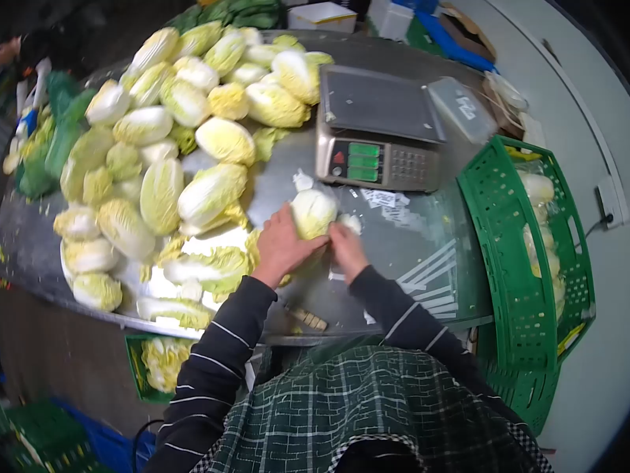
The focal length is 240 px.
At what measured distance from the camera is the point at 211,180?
0.463 metres

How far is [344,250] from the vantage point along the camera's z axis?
1.331 ft

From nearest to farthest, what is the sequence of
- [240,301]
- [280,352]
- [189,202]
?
[240,301]
[189,202]
[280,352]

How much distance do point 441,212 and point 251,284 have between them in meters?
0.539

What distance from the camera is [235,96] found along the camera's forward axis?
46.2 cm

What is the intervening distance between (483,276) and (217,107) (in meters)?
0.839

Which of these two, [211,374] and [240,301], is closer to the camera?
[211,374]

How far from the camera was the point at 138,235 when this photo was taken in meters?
0.438

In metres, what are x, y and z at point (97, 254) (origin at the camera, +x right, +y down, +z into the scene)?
(-0.540, 0.046, 0.419)

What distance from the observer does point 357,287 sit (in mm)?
402

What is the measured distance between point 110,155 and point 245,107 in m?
0.368

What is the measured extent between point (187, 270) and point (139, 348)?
0.906 meters

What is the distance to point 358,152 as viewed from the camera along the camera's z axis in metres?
0.549

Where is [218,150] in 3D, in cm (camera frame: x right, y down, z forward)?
(-21.7, -19.6, 49.4)

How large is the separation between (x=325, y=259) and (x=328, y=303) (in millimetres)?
100

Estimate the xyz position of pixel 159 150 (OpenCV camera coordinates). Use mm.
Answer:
(-389, -218, 490)

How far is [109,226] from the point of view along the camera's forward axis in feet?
1.280

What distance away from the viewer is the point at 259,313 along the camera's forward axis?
342 mm

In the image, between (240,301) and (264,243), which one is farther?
(264,243)

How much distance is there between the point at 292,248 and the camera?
0.392 metres

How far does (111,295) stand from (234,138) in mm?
467

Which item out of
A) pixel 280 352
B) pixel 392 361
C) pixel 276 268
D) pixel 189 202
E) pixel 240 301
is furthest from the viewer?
pixel 280 352

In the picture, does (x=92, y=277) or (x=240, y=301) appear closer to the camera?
(x=240, y=301)
